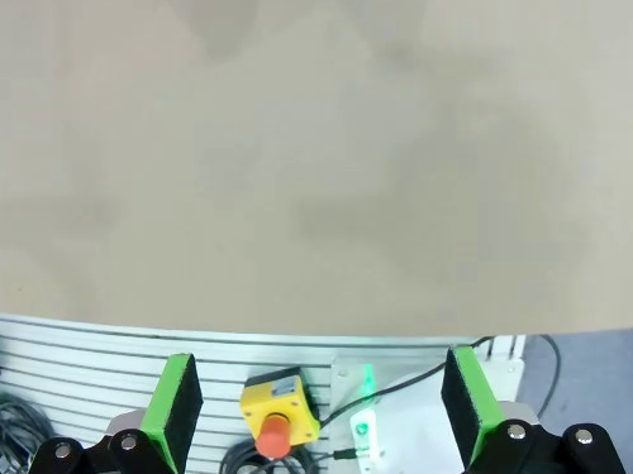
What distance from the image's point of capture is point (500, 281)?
35.4 cm

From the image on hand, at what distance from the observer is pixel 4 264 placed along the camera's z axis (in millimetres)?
365

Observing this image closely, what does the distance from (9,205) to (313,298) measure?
0.281 metres

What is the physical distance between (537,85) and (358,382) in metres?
0.379

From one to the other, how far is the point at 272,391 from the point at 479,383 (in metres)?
0.426

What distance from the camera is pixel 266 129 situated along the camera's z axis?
321mm

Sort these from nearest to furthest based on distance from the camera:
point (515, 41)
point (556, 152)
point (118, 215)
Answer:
point (515, 41) < point (556, 152) < point (118, 215)

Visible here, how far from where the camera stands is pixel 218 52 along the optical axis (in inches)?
11.93

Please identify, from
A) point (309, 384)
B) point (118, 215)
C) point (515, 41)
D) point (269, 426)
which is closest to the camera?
point (515, 41)

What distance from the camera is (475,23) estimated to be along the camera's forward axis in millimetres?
290

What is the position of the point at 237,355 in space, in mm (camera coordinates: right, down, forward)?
(-95, 143, 538)

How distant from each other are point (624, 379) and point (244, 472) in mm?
1523

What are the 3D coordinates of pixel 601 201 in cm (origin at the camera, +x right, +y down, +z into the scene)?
(23.5, -2.8, 32.8)

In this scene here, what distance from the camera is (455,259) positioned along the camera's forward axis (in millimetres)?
349

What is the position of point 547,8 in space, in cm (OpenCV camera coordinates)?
(17.1, -16.9, 28.2)

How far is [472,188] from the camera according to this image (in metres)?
0.330

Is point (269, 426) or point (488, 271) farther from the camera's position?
point (269, 426)

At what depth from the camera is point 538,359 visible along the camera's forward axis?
1.374 m

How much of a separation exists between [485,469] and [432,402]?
0.448m

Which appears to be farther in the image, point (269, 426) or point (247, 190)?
point (269, 426)

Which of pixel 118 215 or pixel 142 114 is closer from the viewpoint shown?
pixel 142 114

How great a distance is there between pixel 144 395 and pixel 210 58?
1.501 feet

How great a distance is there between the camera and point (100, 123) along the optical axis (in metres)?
0.321
